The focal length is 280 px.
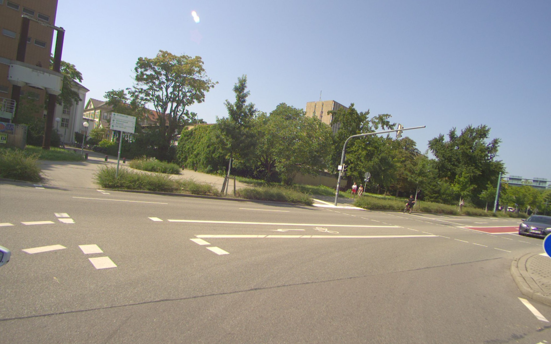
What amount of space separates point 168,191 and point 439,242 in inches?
487

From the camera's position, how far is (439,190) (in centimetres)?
6006

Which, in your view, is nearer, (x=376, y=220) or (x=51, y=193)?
(x=51, y=193)

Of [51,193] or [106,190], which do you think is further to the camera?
[106,190]

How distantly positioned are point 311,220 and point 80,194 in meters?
8.88

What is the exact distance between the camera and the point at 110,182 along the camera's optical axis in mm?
12917

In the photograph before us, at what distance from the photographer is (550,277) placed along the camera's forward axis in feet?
21.2

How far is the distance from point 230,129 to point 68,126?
82.1 metres

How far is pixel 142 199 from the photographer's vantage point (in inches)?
446

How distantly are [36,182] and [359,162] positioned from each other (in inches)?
1249

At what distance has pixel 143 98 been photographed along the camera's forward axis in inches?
1748

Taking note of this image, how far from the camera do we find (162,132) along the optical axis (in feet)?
146

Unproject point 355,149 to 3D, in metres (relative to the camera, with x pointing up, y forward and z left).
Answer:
(3.74, 36.21, -10.04)

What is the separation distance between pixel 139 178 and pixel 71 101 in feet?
223

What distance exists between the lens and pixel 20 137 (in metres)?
19.8

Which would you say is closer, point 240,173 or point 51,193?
point 51,193

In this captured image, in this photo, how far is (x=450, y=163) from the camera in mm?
63627

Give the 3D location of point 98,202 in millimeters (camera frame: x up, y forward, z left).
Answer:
(-700, 8940, 5642)

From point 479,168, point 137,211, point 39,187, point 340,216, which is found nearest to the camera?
point 137,211

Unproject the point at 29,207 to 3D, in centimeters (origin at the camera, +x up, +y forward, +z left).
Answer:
(-66, 705, 615)

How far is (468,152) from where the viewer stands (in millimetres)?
60678

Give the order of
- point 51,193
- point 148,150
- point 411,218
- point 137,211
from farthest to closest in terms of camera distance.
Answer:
1. point 148,150
2. point 411,218
3. point 51,193
4. point 137,211

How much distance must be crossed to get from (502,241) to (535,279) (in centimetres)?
961
